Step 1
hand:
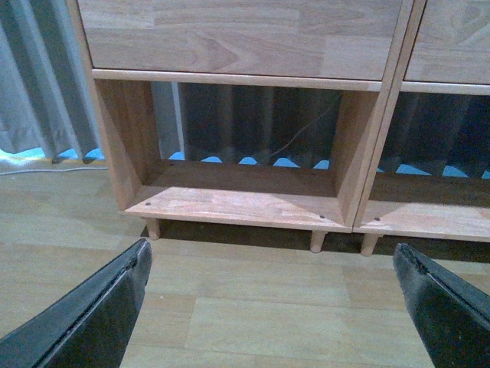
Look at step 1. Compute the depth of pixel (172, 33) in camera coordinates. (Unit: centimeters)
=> 52.0
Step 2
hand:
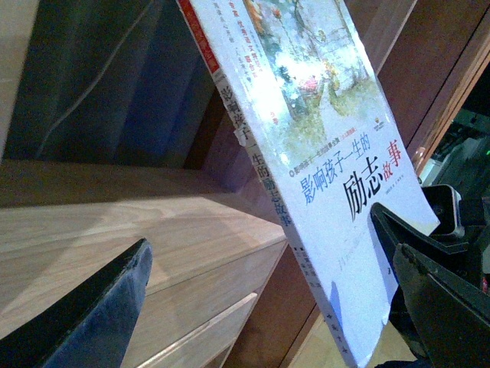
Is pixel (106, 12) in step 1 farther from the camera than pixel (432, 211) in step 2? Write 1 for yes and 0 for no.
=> 1
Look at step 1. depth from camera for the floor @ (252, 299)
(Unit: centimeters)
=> 71.1
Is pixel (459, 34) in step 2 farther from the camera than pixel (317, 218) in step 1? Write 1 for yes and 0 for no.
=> 0
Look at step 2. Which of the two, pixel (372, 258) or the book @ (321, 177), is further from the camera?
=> pixel (372, 258)
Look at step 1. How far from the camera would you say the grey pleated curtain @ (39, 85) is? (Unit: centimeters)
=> 101.6
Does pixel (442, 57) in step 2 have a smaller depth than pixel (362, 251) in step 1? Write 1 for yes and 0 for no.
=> 1
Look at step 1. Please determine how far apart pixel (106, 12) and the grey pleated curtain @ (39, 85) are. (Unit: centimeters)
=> 68.0
